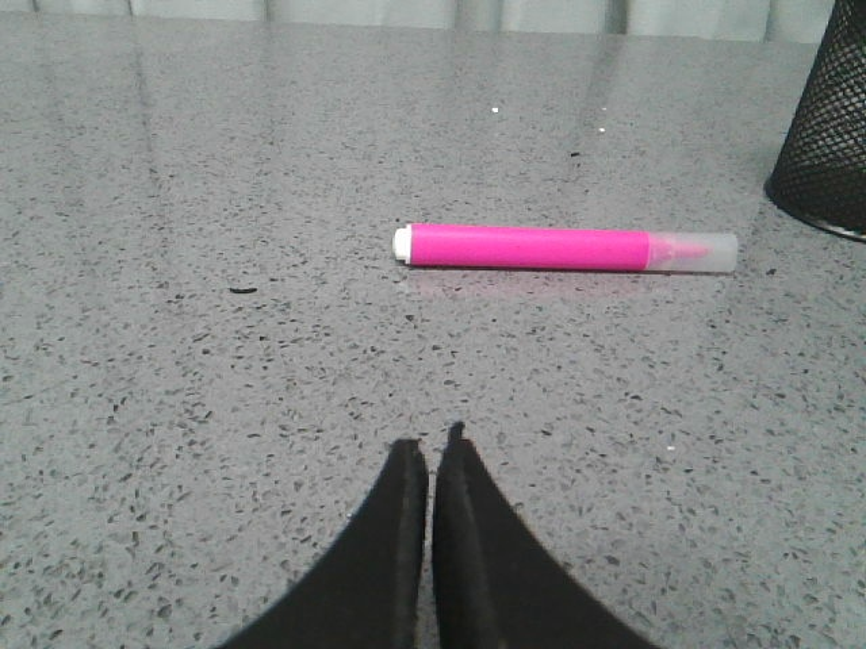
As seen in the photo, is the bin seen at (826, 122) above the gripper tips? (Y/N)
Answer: Y.
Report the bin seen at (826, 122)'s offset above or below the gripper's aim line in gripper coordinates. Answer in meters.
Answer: The gripper should go 0.040 m up.
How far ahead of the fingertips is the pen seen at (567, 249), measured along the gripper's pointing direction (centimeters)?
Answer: About 14.5 cm along the axis.
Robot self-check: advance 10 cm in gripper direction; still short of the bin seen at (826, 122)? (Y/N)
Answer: Y
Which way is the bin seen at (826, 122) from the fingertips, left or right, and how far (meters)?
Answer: Approximately 0.178 m to the right.
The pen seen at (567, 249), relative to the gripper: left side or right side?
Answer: For the pen seen at (567, 249), it's right.
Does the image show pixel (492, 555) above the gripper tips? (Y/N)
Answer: N.
